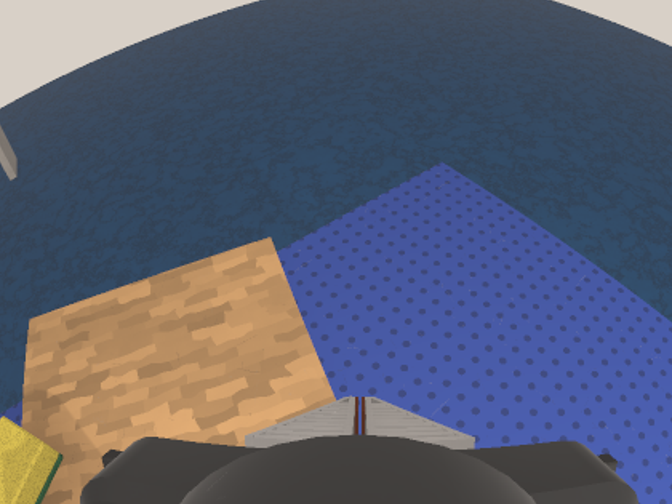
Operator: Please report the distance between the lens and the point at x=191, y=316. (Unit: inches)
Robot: Looking through the camera, the point at x=191, y=316 is about 15.8 in away.
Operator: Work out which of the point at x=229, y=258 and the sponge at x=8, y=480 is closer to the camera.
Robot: Out of the point at x=229, y=258 and the sponge at x=8, y=480, closest to the camera is the sponge at x=8, y=480.
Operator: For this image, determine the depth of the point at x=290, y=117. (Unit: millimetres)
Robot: The camera is separated from the point at x=290, y=117 by 2348 mm.
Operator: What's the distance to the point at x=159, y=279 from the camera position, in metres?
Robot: The distance from the camera to the point at x=159, y=279 is 0.438 m.
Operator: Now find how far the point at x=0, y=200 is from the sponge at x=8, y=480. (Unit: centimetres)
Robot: The sponge at x=8, y=480 and the point at x=0, y=200 sit about 262.0 cm from each other.
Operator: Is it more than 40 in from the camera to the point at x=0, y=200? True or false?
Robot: True
